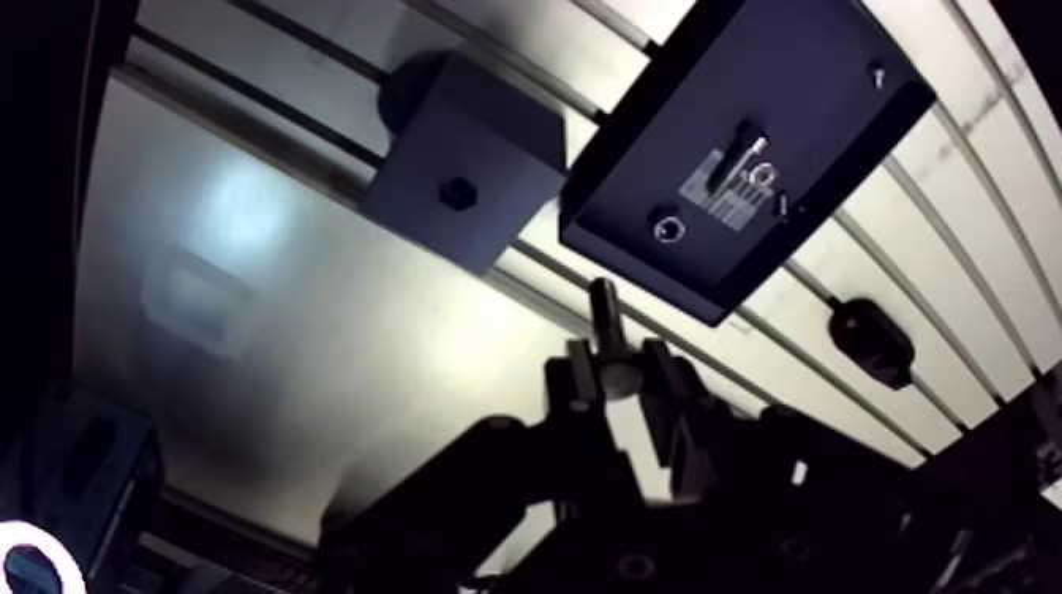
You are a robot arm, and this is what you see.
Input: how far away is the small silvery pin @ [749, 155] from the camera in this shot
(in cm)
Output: ~31.3 cm
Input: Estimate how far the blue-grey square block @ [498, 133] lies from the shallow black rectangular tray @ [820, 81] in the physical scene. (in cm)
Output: ~18.6 cm
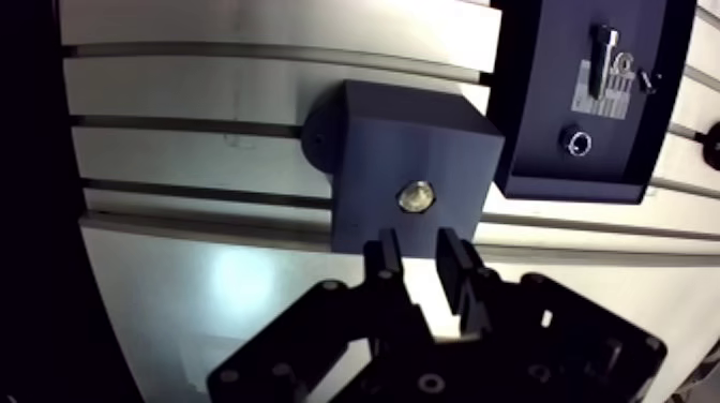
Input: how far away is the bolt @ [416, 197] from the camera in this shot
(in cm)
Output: ~19.6 cm
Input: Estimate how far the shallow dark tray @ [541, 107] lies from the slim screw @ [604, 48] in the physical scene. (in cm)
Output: ~6.0 cm
